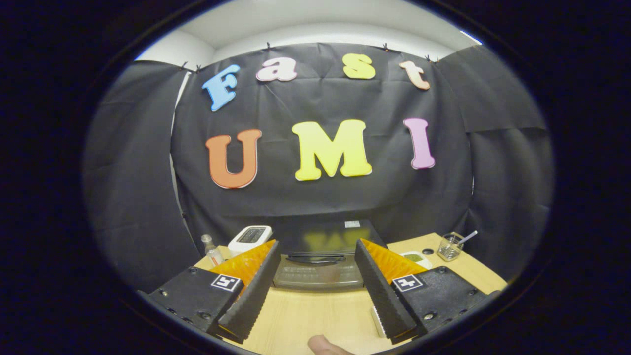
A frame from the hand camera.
[request] What distance is the spot at pixel (309,260) from the camera at? Round it.
[reply] 35 centimetres
[request] I'm wondering how far the spot at pixel (248,104) is from the spot at pixel (391,87). Round it.
[reply] 82 centimetres
[request] distance camera the spot at pixel (391,87)
Round it.
[reply] 70 centimetres
[request] In this picture, how far from the camera is the spot at pixel (325,220)? Round it.
[reply] 73 centimetres
[request] what's the real distance the spot at pixel (309,260) to the spot at pixel (222,93)
Round it.
[reply] 106 centimetres
[request] What is the true 3D distance from the spot at pixel (453,200) to the spot at pixel (198,175)? Round it.
[reply] 154 centimetres
[request] Please verify whether the lens is less than 58 centimetres from the spot at pixel (198,175). Answer yes or no.
[reply] No
[request] Find the distance between the spot at pixel (222,93) and the camera. Round it.
[reply] 71 centimetres
